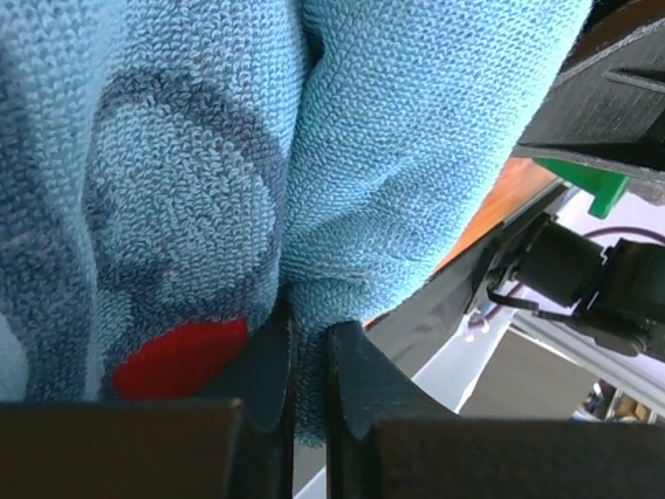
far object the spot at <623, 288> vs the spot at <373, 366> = The spot at <623, 288>
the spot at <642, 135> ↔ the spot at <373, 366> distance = 111 millimeters
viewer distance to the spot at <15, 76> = 63 millimeters
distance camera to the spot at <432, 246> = 115 millimeters
